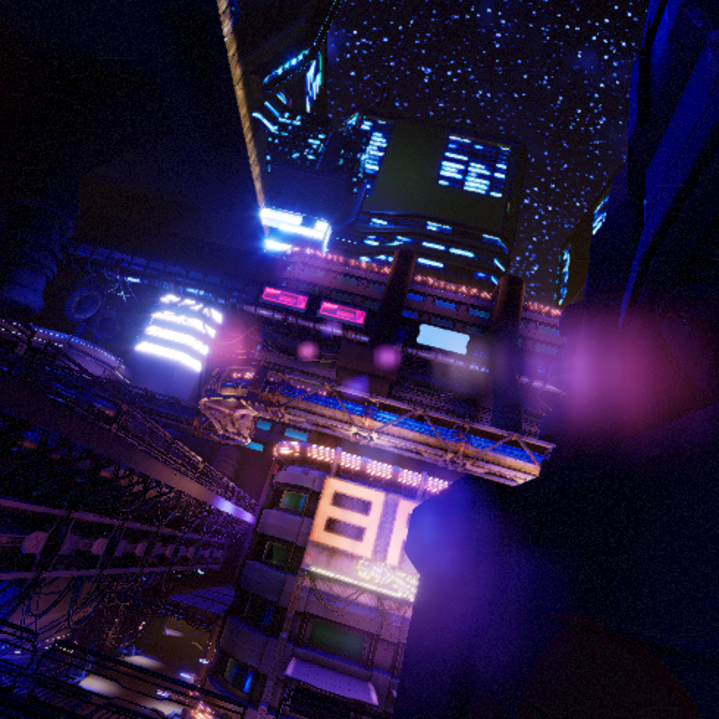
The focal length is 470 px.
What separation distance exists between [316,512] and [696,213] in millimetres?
24673

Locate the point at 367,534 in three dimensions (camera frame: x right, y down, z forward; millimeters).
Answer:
(351, 9093, 24510)

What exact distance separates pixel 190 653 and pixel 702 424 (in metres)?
82.5

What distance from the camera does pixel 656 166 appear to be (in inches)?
93.5

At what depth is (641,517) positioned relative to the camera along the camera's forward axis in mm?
2452

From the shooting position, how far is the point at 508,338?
59.7m

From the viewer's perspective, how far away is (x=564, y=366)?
10.1m

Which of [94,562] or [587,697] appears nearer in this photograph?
[587,697]

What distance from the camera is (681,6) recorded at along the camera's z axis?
2.04 meters

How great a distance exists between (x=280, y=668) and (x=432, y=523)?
22.0 meters

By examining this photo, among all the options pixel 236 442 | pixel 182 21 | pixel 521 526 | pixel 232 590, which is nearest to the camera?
pixel 521 526

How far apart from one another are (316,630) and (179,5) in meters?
67.0

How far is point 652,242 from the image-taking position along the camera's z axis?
227 cm

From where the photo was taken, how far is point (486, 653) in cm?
447

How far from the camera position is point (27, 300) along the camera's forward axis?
5094cm

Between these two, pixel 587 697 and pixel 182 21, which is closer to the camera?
pixel 587 697

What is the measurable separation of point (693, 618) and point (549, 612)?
53.0 inches

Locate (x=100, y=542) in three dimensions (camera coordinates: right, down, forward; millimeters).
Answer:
(-11579, 8134, 20562)

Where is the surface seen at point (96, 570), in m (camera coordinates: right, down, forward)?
(-11.89, 9.47, 20.77)

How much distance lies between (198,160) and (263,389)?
63.2 m

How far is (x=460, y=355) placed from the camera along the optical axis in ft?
194

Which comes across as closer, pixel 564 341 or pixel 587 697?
pixel 587 697

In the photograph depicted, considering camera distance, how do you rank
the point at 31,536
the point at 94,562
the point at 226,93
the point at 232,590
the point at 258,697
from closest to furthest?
the point at 31,536 < the point at 94,562 < the point at 258,697 < the point at 232,590 < the point at 226,93
